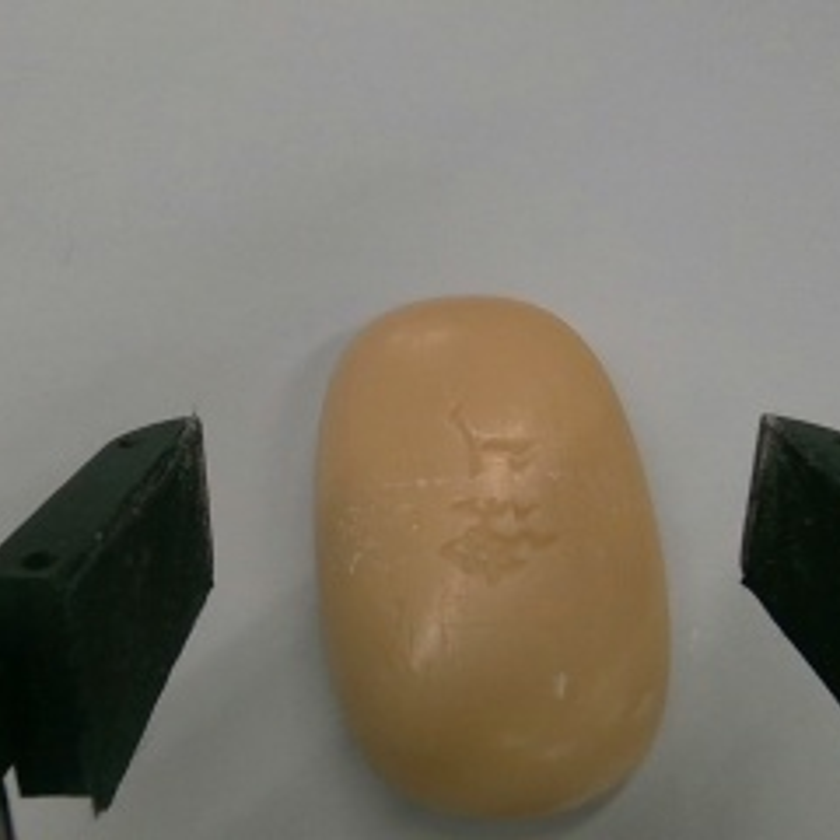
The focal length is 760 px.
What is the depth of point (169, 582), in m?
0.09
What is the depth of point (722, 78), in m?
0.21
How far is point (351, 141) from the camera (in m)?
0.20
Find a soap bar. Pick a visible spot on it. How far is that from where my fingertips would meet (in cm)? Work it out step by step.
Where the fingertips would meet: pixel (464, 470), depth ≈ 11.4 cm
Soap bar: pixel (491, 561), depth ≈ 12.1 cm
Ahead = object depth − fingertip depth = 12.1 − 11.4 = 0.7 cm
Right of the fingertips ≈ 0.5 cm
Down from the fingertips ≈ 1.5 cm
Straight-line distance = √(ahead² + right² + down²) = √(0.7² + 0.5² + 1.5²) = 1.7 cm
